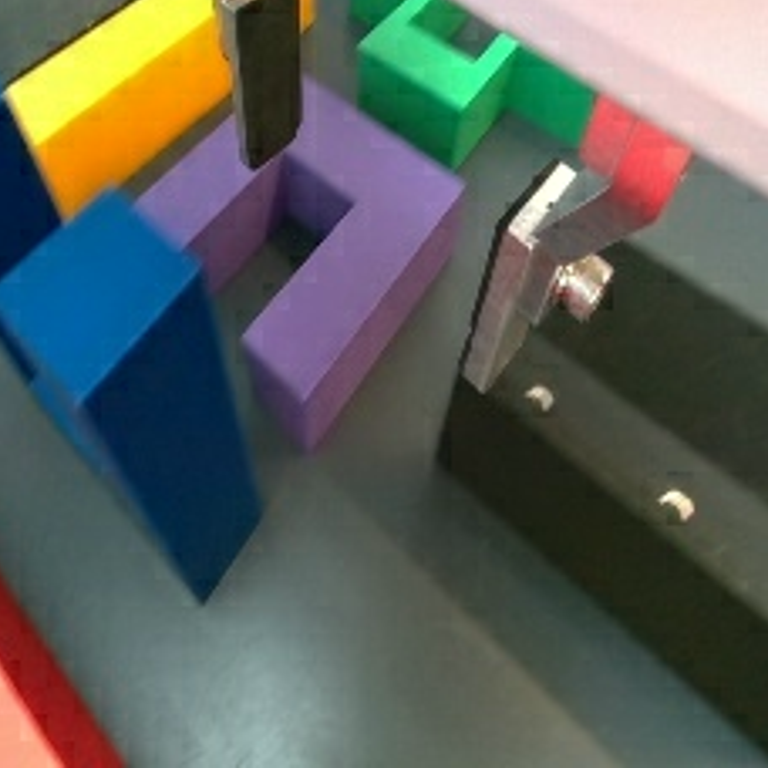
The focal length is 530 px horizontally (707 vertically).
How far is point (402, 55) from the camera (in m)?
0.26
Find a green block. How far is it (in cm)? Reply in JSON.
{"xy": [439, 99], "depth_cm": 24.3}
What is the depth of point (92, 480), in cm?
19.2
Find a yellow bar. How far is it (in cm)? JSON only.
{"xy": [116, 96], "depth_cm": 23.9}
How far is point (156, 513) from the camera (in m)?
0.13
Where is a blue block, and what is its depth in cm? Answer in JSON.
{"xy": [116, 328], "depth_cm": 9.8}
